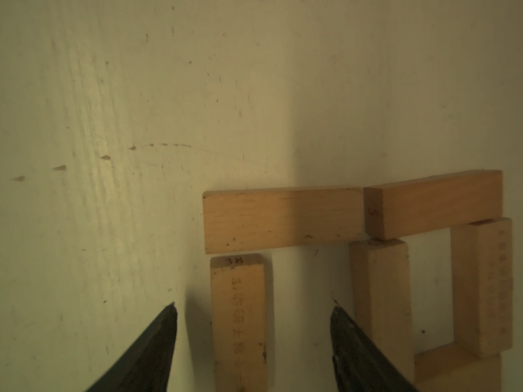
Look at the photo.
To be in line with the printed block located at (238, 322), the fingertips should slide 0.6 cm left.
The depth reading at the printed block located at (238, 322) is 10.1 cm.
